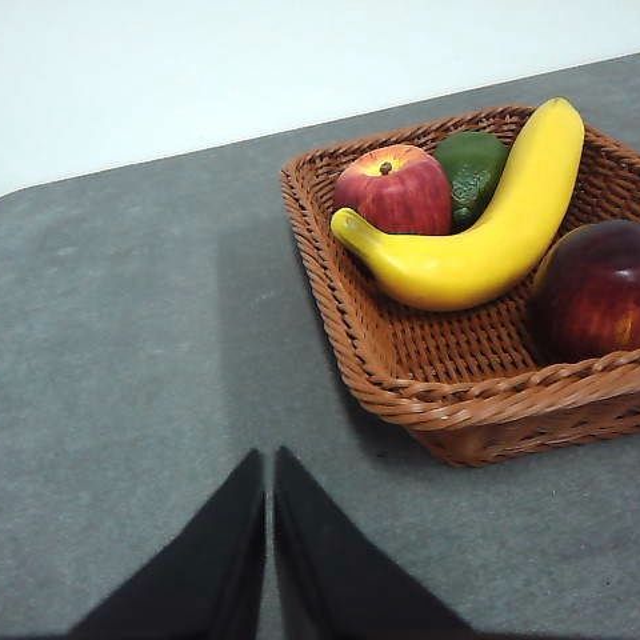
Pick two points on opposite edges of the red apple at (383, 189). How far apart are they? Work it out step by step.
Real size ≈ 6.5 cm
Opposite edges: (335, 189), (450, 189)
Size in the image = 450 - 335 = 115 px
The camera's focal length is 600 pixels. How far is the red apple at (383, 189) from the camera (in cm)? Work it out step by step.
Depth = focal length * real size / size in the image = 600 * 6.5 / 115 = 33.9 cm
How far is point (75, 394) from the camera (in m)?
0.355
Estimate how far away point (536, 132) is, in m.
0.360
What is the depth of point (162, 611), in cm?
7.1
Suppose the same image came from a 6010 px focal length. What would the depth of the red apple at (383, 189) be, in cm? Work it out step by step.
Depth = focal length * real size / size in the image = 6010 * 6.5 / 115 = 339.7 cm
